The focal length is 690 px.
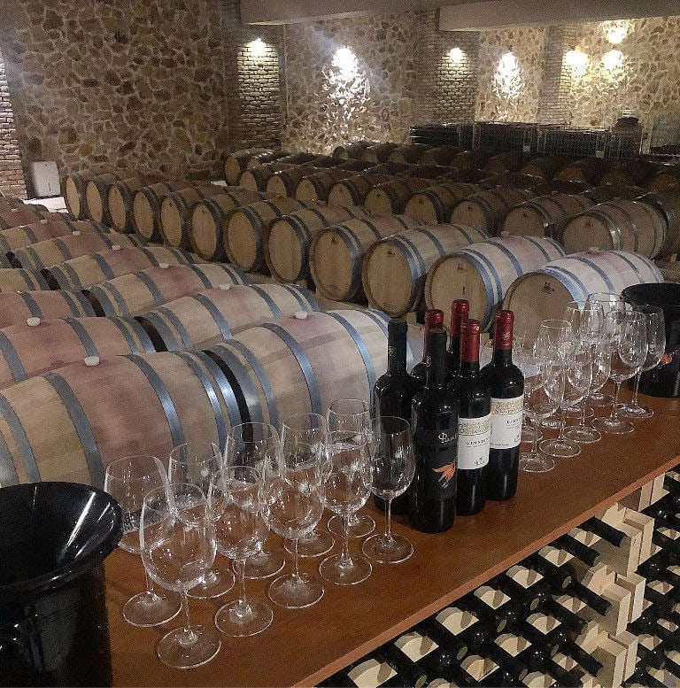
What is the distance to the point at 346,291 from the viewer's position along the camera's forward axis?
4898 mm

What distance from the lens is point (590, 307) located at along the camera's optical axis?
218 centimetres

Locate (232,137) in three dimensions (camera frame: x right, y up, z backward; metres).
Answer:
(-1.73, 3.32, -11.12)

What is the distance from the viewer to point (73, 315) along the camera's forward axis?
2975 millimetres

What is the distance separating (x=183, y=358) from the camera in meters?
2.09

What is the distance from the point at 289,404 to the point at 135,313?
4.25ft

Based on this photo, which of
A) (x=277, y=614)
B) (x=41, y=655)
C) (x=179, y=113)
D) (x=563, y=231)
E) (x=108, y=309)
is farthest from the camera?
(x=179, y=113)

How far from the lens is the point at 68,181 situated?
8000mm

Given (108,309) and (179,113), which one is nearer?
(108,309)

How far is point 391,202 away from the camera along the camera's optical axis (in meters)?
6.31

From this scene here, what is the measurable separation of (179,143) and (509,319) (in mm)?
9990

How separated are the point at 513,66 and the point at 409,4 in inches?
290

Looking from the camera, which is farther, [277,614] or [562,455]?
[562,455]

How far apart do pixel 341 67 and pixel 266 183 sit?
5.08 meters

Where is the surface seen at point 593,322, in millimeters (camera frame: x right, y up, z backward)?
(784, 66, -2135)

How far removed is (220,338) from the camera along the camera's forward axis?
2715 millimetres

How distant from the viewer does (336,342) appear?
228cm

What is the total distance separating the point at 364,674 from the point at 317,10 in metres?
8.89

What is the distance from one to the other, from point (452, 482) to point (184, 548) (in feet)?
1.92

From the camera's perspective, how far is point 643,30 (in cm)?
1376

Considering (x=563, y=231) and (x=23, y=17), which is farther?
(x=23, y=17)

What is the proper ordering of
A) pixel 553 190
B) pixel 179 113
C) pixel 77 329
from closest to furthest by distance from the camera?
pixel 77 329 → pixel 553 190 → pixel 179 113

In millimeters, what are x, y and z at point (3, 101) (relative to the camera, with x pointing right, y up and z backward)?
(-4265, 3071, -8750)
